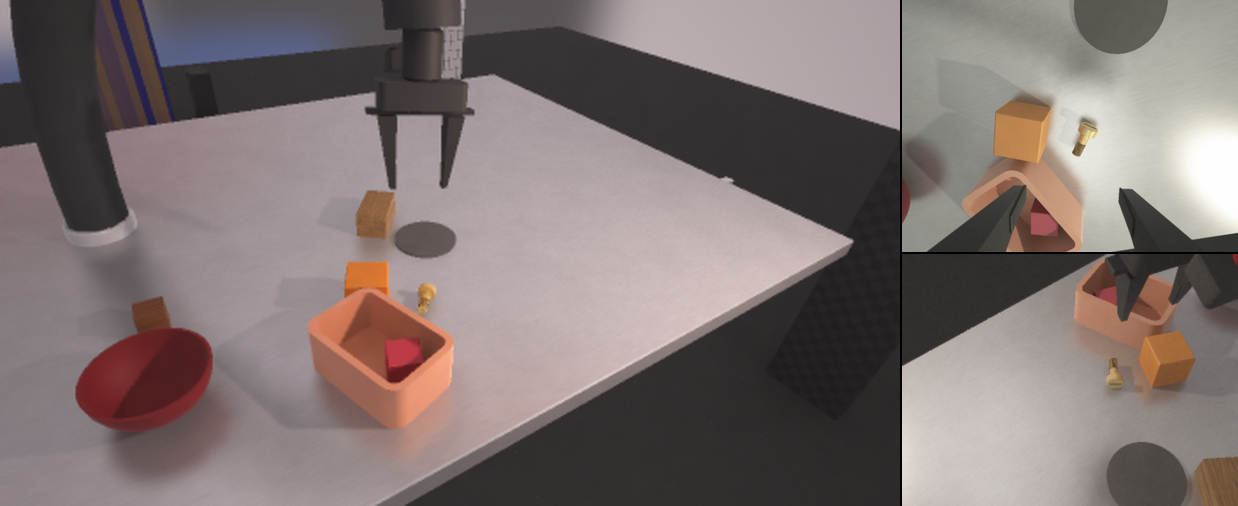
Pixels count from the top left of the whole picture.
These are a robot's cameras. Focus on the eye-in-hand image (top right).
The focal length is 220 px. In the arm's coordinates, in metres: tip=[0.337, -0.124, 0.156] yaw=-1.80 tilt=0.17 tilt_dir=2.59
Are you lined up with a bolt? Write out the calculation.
Bolt: at (1085, 134)
Spot straight below the gripper: (1081, 114)
Gap right in the image: about 0.007 m
Gap up in the image: about -0.017 m
Image right, in the arm's axes = (cos(yaw), sin(yaw)) = (cos(-1.80), sin(-1.80)) = (-0.227, -0.974)
Image up, in the arm's axes = (-sin(yaw), cos(yaw)) = (0.974, -0.227)
Move = gap right * image right + gap up * image up = 0.007 * (-0.227, -0.974) + (-0.017) * (0.974, -0.227) = (-0.018, -0.003) m
New position = tip + move = (0.337, -0.124) + (-0.018, -0.003) = (0.319, -0.127) m
Length of the move = sqrt((-0.018)^2 + (-0.003)^2) = 0.018 m
Lined up (within 0.02 m)? 0.018 < 0.02, so yes
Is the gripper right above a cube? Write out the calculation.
Cube: at (1042, 221)
Spot straight below the gripper: (1081, 114)
Gap right in the image: about -0.042 m
Gap up in the image: about -0.132 m
Image right, in the arm's axes = (cos(yaw), sin(yaw)) = (cos(-1.80), sin(-1.80)) = (-0.227, -0.974)
Image up, in the arm's axes = (-sin(yaw), cos(yaw)) = (0.974, -0.227)
Move = gap right * image right + gap up * image up = -0.042 * (-0.227, -0.974) + (-0.132) * (0.974, -0.227) = (-0.119, 0.071) m
New position = tip + move = (0.337, -0.124) + (-0.119, 0.071) = (0.218, -0.053) m
Length of the move = sqrt((-0.119)^2 + 0.071^2) = 0.139 m
Lined up (within 0.02 m)? 0.139 >= 0.02, so no
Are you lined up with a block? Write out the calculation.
Block: at (1021, 130)
Spot straight below the gripper: (1081, 114)
Gap right in the image: about -0.059 m
Gap up in the image: about -0.006 m
Image right, in the arm's axes = (cos(yaw), sin(yaw)) = (cos(-1.80), sin(-1.80)) = (-0.227, -0.974)
Image up, in the arm's axes = (-sin(yaw), cos(yaw)) = (0.974, -0.227)
Move = gap right * image right + gap up * image up = -0.059 * (-0.227, -0.974) + (-0.006) * (0.974, -0.227) = (0.008, 0.059) m
New position = tip + move = (0.337, -0.124) + (0.008, 0.059) = (0.345, -0.065) m
Length of the move = sqrt(0.008^2 + 0.059^2) = 0.060 m
Lined up (within 0.02 m)? 0.060 >= 0.02, so no
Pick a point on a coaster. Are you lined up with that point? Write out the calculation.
Coaster: at (1119, 22)
Spot straight below the gripper: (1081, 114)
Gap right in the image: about 0.035 m
Gap up in the image: about 0.101 m
Image right, in the arm's axes = (cos(yaw), sin(yaw)) = (cos(-1.80), sin(-1.80)) = (-0.227, -0.974)
Image up, in the arm's axes = (-sin(yaw), cos(yaw)) = (0.974, -0.227)
Move = gap right * image right + gap up * image up = 0.035 * (-0.227, -0.974) + 0.101 * (0.974, -0.227) = (0.090, -0.057) m
New position = tip + move = (0.337, -0.124) + (0.090, -0.057) = (0.427, -0.181) m
Length of the move = sqrt(0.090^2 + (-0.057)^2) = 0.107 m
Lined up (within 0.02 m)? 0.107 >= 0.02, so no
